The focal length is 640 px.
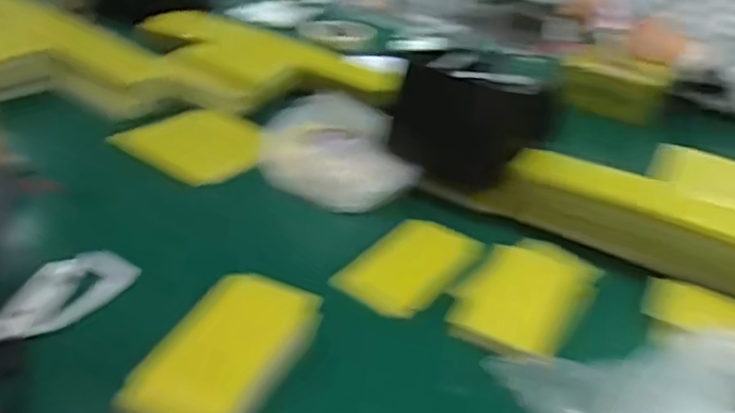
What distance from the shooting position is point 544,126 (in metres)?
0.85

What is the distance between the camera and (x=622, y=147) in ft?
3.34

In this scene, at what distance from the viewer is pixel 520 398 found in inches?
19.24

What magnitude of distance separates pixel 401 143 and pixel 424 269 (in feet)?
0.60

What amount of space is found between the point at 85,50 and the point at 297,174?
727 millimetres

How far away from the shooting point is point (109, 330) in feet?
1.64

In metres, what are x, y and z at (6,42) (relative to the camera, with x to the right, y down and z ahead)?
(-0.594, -0.271, 1.049)

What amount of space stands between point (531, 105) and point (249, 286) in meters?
0.49

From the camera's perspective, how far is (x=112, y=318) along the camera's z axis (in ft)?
1.68

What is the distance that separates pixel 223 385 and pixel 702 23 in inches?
36.15

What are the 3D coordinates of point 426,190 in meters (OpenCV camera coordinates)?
(0.068, -0.019, 0.737)

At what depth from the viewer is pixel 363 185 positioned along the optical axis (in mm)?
711

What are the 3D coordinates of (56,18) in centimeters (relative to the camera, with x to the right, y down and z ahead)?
(-56.0, -33.9, 114.7)

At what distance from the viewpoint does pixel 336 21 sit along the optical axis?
48.88 inches

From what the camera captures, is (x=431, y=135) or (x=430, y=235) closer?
(x=430, y=235)

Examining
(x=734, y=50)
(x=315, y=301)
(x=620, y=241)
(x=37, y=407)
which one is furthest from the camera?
(x=734, y=50)

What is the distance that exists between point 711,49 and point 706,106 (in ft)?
0.30

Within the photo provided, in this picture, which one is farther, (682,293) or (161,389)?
(682,293)

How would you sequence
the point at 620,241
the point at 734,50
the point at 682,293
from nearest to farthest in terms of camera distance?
the point at 682,293, the point at 620,241, the point at 734,50

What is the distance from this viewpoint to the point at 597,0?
1054mm

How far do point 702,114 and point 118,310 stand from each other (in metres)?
0.93

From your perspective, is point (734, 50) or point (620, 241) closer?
point (620, 241)

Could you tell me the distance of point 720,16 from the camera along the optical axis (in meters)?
1.01
